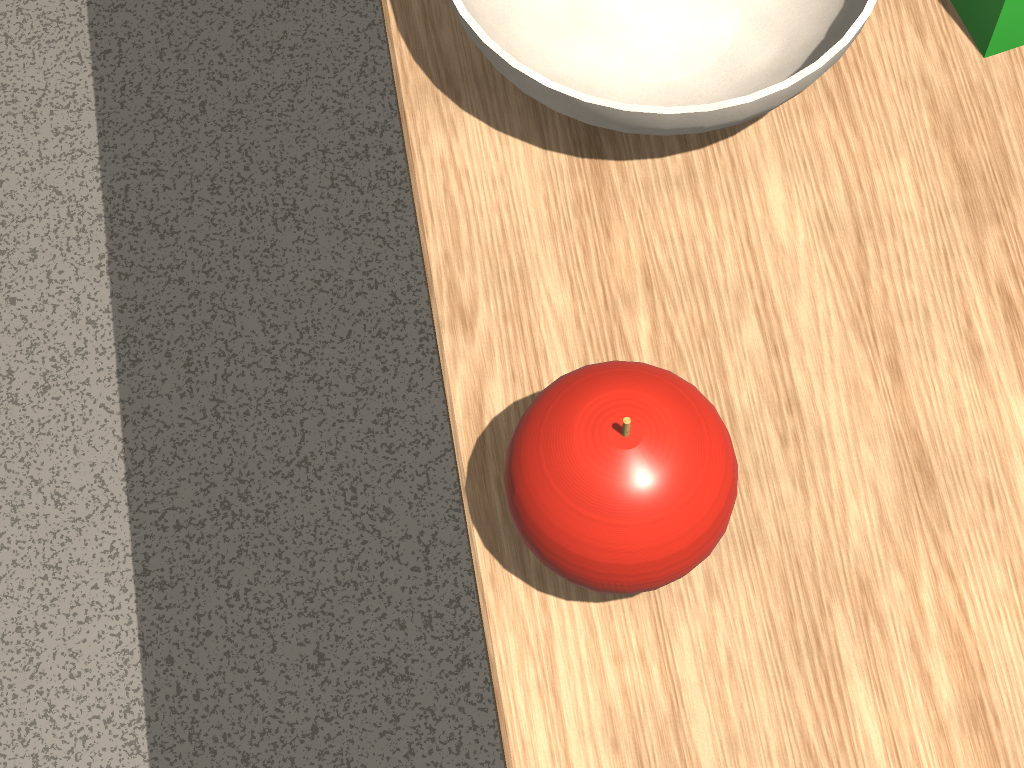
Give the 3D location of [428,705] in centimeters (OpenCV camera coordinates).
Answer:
(-7.0, 26.9, 160.4)

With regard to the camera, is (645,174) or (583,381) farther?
(645,174)

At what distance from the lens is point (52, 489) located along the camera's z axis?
1.690m

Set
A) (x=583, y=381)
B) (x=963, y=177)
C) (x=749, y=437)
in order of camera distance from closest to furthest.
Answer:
(x=583, y=381)
(x=749, y=437)
(x=963, y=177)

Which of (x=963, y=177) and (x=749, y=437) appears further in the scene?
(x=963, y=177)

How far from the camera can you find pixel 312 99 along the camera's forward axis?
1865mm

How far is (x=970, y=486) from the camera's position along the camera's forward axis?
0.689 metres

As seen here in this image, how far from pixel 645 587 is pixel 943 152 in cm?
23.0

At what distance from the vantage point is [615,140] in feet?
2.471

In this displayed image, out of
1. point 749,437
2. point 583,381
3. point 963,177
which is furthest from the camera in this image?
point 963,177

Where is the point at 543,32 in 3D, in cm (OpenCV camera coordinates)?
(1.3, -14.1, 76.8)

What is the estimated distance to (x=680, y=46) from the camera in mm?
767

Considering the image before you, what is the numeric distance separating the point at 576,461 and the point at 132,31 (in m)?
1.394

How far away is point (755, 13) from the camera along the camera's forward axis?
77.3cm

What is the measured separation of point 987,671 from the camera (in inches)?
25.98

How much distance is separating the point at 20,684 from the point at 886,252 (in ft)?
3.567

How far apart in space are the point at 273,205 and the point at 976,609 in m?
1.233

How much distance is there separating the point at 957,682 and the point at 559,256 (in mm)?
215

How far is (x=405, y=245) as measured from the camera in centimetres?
179.4

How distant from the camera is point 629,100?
754 mm

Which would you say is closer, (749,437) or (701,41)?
(749,437)

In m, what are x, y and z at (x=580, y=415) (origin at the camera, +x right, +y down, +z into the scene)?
(0.022, 0.010, 0.624)

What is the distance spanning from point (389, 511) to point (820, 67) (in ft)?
3.392
